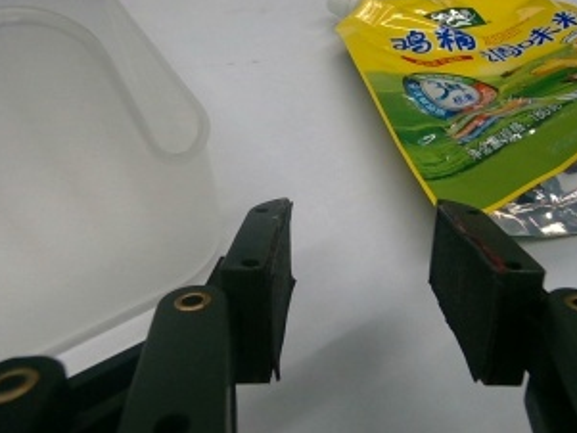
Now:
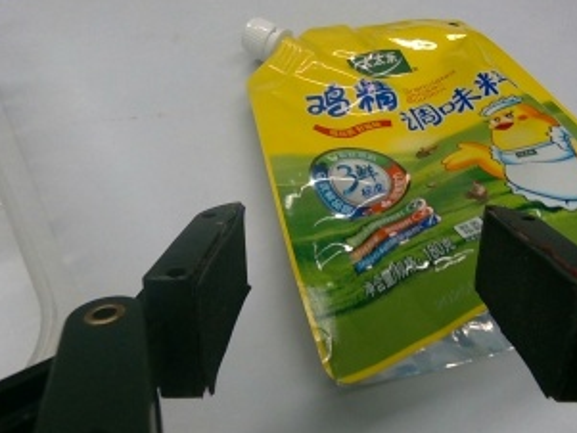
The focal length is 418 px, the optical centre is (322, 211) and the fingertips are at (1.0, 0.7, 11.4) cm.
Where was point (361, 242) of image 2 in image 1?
[460, 128]
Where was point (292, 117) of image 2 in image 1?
[380, 50]
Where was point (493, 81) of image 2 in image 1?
[571, 16]
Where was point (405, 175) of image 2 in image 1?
[492, 89]
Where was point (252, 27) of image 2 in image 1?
out of view
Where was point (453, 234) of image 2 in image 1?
[557, 101]
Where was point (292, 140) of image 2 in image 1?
[383, 63]
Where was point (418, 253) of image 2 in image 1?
[524, 118]
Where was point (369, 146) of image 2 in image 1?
[454, 71]
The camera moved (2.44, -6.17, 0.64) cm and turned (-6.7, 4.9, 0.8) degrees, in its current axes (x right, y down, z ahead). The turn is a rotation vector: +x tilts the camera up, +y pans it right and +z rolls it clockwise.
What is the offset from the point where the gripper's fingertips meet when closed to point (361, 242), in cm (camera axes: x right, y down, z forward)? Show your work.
Match in image 1: (460, 128)
Lens distortion: small
Corrected for the turn = (460, 128) rotated by (6.7, -4.9, -0.8) degrees = (423, 77)
Shift in y = 77 - 242 = -165 px
Pixels from centre = 77 - 211 = -134 px
Depth = (focal length * move down - pixels from centre * move ahead) / shift = (418 * (-6.17) - (-134) * 0.64) / (-165) = (-2579.06 - (-85.76)) / (-165) = -2493.3 / (-165) = 15.1 cm
Right of the camera = (x - centre x) * depth / focal length = (361 - 322) * 15.1 / 418 = 1.4 cm
Down from the camera = (y - centre y) * depth / focal length = (242 - 211) * 15.1 / 418 = 1.1 cm
From the fingertips = (right, down, depth) - fingertips = (1.4, 1.1, 15.1) - (1.0, 0.7, 11.4) = (0.4, 0.4, 3.7) cm
Between the fingers? no
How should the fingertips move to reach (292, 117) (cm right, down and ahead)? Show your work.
Match in image 1: (380, 50)
Lens distortion: small
Corrected for the turn = (380, 50) rotated by (6.7, -4.9, -0.8) degrees = (343, -8)
Shift in y = -8 - 117 = -125 px
Pixels from centre = -8 - 211 = -219 px
Depth = (focal length * move down - pixels from centre * move ahead) / shift = (418 * (-6.17) - (-219) * 0.64) / (-125) = (-2579.06 - (-140.16)) / (-125) = -2438.9 / (-125) = 19.5 cm
Right of the camera = (x - centre x) * depth / focal length = (292 - 322) * 19.5 / 418 = -1.4 cm
Down from the camera = (y - centre y) * depth / focal length = (117 - 211) * 19.5 / 418 = -4.4 cm
From the fingertips = (right, down, depth) - fingertips = (-1.4, -4.4, 19.5) - (1.0, 0.7, 11.4) = (-2.4, -5.1, 8.1) cm
Between the fingers? no
